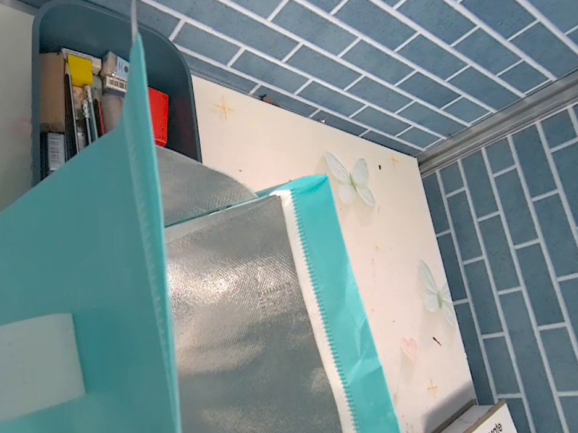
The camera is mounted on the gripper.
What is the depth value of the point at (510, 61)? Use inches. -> Approximately 28.4 in.
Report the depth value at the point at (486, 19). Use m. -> That's 0.629 m.
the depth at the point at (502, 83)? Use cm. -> 77.2 cm.
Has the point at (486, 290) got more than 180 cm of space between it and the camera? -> no
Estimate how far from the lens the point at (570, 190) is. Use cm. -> Around 78.6 cm.
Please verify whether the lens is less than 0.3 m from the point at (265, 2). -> no
